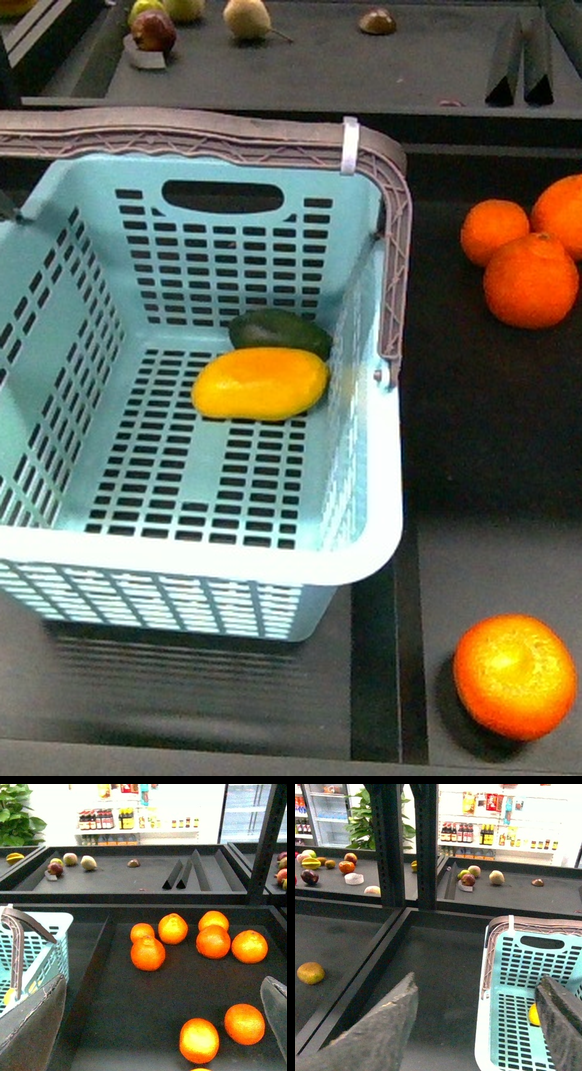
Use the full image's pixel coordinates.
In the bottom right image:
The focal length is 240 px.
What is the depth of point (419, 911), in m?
0.921
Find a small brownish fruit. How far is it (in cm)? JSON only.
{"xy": [311, 973], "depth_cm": 63.6}
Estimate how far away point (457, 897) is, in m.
1.211
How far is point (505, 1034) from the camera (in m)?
0.534
